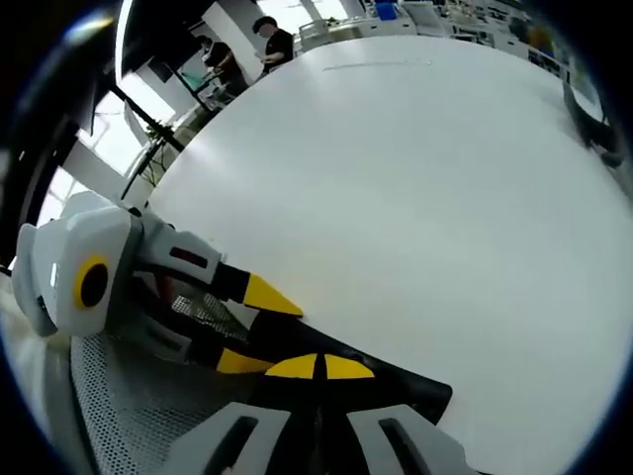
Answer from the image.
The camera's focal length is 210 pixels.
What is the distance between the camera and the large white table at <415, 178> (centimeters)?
It's about 17.2 centimeters away.
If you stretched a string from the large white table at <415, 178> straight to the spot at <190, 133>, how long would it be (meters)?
I get 2.217 meters.
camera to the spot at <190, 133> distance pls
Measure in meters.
It's 1.512 meters away.
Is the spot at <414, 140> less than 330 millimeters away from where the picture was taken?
Yes
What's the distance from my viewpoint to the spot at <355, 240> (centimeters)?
I'd estimate 17.2 centimeters.
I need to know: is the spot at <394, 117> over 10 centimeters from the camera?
Yes
